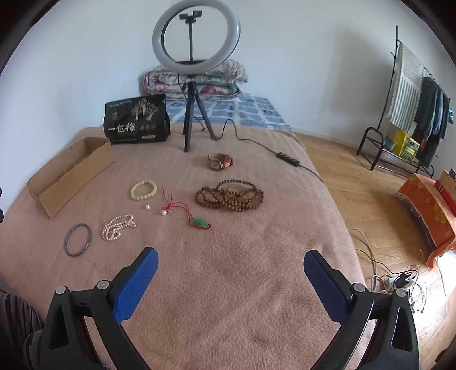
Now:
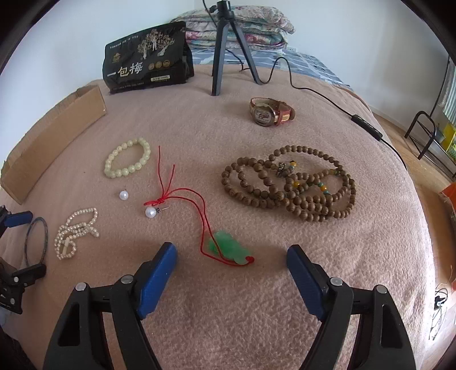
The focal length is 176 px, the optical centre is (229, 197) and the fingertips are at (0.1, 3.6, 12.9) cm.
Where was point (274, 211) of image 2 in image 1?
[219, 209]
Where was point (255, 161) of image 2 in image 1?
[209, 188]
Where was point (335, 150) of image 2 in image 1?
[255, 178]
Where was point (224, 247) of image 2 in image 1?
[198, 222]
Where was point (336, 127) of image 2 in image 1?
[261, 164]
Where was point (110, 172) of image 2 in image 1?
[135, 197]
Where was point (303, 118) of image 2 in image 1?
[240, 162]
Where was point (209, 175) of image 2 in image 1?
[189, 196]
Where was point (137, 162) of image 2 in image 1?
[151, 192]
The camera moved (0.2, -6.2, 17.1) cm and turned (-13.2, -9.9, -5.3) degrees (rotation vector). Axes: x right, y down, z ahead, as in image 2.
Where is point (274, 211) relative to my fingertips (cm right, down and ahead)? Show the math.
Same point in image 1: (219, 209)
Lens distortion: small
Without the rotation = (219, 209) rotated by (13.2, 9.9, 5.3) degrees = (250, 169)
Shift in y = 169 - 211 = -42 px
Pixels from centre = 169 - 197 = -28 px
Depth = (focal length * move down - pixels from centre * move ahead) / shift = (176 * (-6.2) - (-28) * 17.1) / (-42) = (-1091.2 - (-478.8)) / (-42) = -612.4 / (-42) = 14.6 cm
Right of the camera = (x - centre x) * depth / focal length = (274 - 229) * 14.6 / 176 = 3.7 cm
Down from the camera = (y - centre y) * depth / focal length = (211 - 197) * 14.6 / 176 = 1.2 cm
From the fingertips = (right, down, depth) - fingertips = (3.7, 1.2, 14.6) - (0.1, 3.6, 12.9) = (3.6, -2.4, 1.7) cm
If I closed now, would that point be between the fingertips? no
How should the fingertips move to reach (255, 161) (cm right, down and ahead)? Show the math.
Same point in image 1: (209, 188)
Lens distortion: small
Without the rotation = (209, 188) rotated by (13.2, 9.9, 5.3) degrees = (242, 146)
Shift in y = 146 - 161 = -15 px
Pixels from centre = 146 - 197 = -51 px
Depth = (focal length * move down - pixels from centre * move ahead) / shift = (176 * (-6.2) - (-51) * 17.1) / (-15) = (-1091.2 - (-872.1)) / (-15) = -219.1 / (-15) = 14.6 cm
Right of the camera = (x - centre x) * depth / focal length = (255 - 229) * 14.6 / 176 = 2.2 cm
Down from the camera = (y - centre y) * depth / focal length = (161 - 197) * 14.6 / 176 = -3.0 cm
From the fingertips = (right, down, depth) - fingertips = (2.2, -3.0, 14.6) - (0.1, 3.6, 12.9) = (2.1, -6.6, 1.7) cm
If I closed now, would that point be between the fingertips? no
